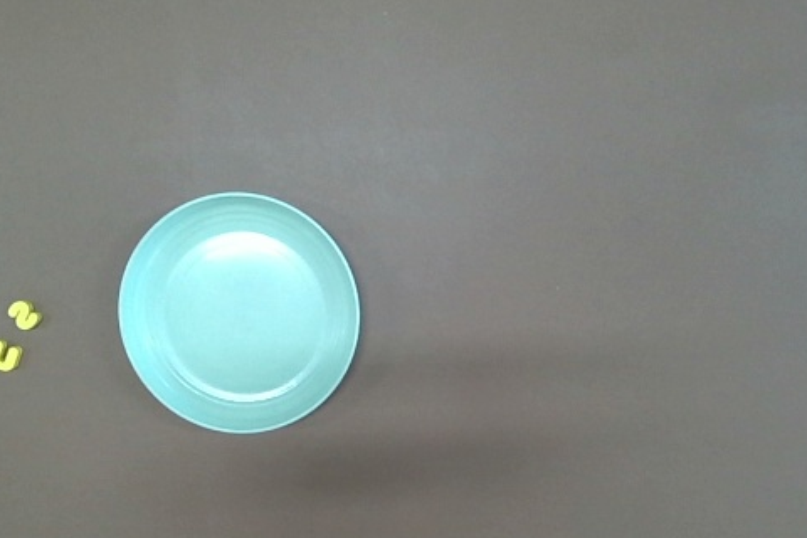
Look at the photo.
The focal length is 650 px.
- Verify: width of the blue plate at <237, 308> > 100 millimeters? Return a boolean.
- true
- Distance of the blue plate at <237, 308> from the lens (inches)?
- about 21.8 inches
